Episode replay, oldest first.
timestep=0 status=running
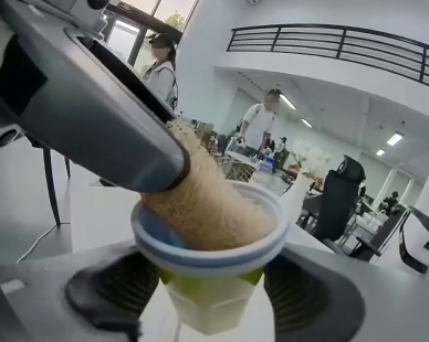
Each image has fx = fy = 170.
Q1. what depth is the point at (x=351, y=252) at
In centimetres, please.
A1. The range from the camera to the point at (x=351, y=252) is 214 cm.

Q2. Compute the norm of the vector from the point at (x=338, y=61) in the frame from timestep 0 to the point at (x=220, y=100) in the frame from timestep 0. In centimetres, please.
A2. The point at (x=220, y=100) in the frame from timestep 0 lies at a distance from the point at (x=338, y=61) in the frame from timestep 0 of about 333 cm.

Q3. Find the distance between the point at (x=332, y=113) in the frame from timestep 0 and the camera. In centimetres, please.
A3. The depth of the point at (x=332, y=113) in the frame from timestep 0 is 399 cm.

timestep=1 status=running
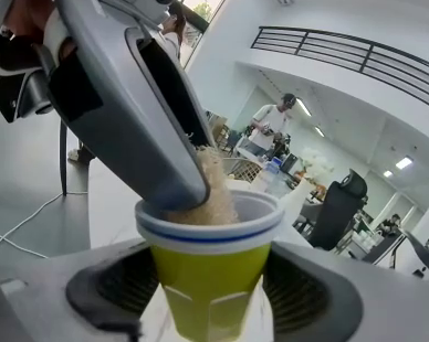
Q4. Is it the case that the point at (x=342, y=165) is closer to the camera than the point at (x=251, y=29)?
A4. Nope

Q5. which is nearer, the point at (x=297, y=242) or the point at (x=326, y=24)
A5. Of the two, the point at (x=297, y=242) and the point at (x=326, y=24), the one nearest the camera is the point at (x=297, y=242).

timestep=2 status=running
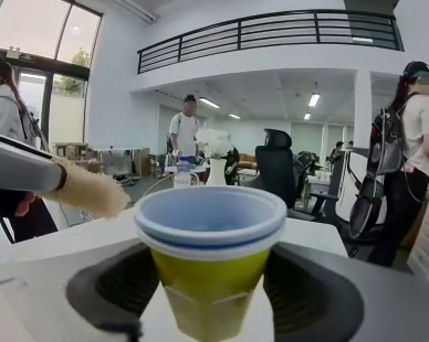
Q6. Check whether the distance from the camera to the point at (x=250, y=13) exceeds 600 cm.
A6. Nope

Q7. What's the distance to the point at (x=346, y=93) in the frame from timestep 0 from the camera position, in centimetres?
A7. The camera sees the point at (x=346, y=93) in the frame from timestep 0 at a depth of 263 cm.

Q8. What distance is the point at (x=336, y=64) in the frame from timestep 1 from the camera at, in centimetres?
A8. Relative to the camera, the point at (x=336, y=64) in the frame from timestep 1 sits at a depth of 239 cm.

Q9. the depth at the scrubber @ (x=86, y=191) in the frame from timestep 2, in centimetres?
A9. The camera sees the scrubber @ (x=86, y=191) in the frame from timestep 2 at a depth of 13 cm.

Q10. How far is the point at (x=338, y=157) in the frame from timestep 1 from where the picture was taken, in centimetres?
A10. The point at (x=338, y=157) in the frame from timestep 1 sits 540 cm from the camera.

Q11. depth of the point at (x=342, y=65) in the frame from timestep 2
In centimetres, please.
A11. The distance between the lens and the point at (x=342, y=65) in the frame from timestep 2 is 196 cm.

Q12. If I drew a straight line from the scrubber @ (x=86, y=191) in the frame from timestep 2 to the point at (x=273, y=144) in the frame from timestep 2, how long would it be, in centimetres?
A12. The vector from the scrubber @ (x=86, y=191) in the frame from timestep 2 to the point at (x=273, y=144) in the frame from timestep 2 has a length of 129 cm.

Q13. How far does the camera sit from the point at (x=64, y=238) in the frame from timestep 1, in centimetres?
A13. Measured from the camera, the point at (x=64, y=238) in the frame from timestep 1 is 77 cm away.

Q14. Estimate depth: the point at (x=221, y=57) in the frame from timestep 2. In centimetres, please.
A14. Seen from the camera, the point at (x=221, y=57) in the frame from timestep 2 lies at a depth of 281 cm.

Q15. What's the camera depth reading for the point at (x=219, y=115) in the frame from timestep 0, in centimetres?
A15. In camera coordinates, the point at (x=219, y=115) in the frame from timestep 0 has a depth of 503 cm.

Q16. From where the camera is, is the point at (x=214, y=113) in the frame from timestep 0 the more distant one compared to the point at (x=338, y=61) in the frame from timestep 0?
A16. Yep

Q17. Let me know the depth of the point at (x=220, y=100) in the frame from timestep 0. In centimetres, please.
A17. The camera depth at the point at (x=220, y=100) in the frame from timestep 0 is 479 cm.

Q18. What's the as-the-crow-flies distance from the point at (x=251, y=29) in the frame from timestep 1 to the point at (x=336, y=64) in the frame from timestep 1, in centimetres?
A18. The distance separating the point at (x=251, y=29) in the frame from timestep 1 and the point at (x=336, y=64) in the frame from timestep 1 is roughly 255 cm.

